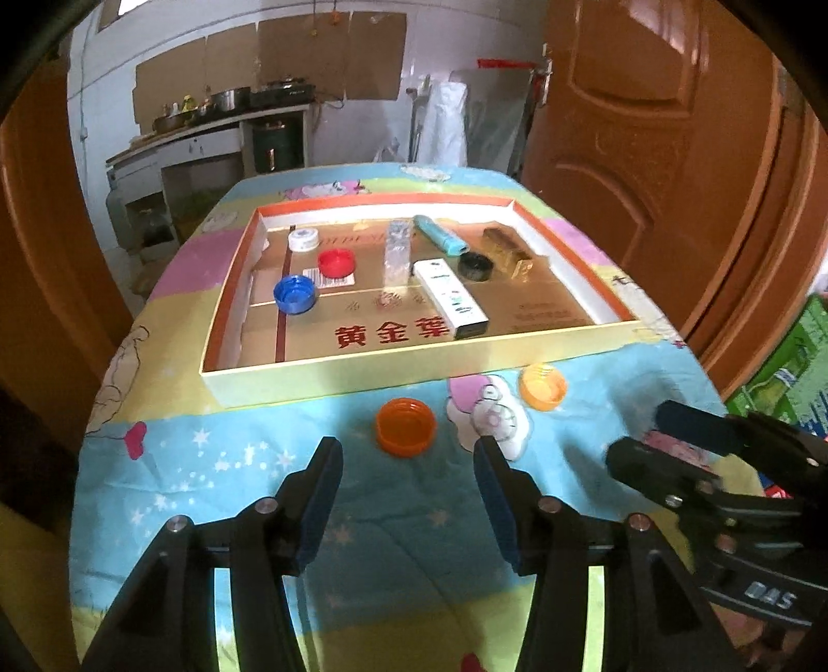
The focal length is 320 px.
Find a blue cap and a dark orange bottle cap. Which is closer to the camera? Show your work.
Blue cap: at (294, 292), depth ≈ 21.4 cm
Dark orange bottle cap: at (407, 423), depth ≈ 15.9 cm
Comparison: 15.9 < 21.4
Closer: dark orange bottle cap
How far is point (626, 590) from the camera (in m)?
0.04
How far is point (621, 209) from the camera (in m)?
0.55
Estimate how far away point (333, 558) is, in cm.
11.9
